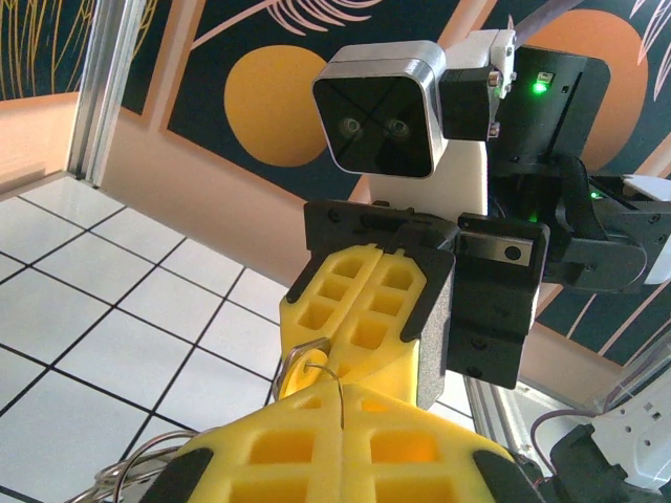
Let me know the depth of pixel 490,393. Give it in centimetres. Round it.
The depth is 69 cm.
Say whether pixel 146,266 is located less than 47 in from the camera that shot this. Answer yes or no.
yes
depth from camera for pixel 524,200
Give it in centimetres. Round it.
I'd estimate 23 cm.
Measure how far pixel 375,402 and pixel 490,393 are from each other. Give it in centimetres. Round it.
About 69 cm.
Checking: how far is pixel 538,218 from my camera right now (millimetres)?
Its depth is about 236 mm.
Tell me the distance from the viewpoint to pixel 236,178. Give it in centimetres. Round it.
68 cm.
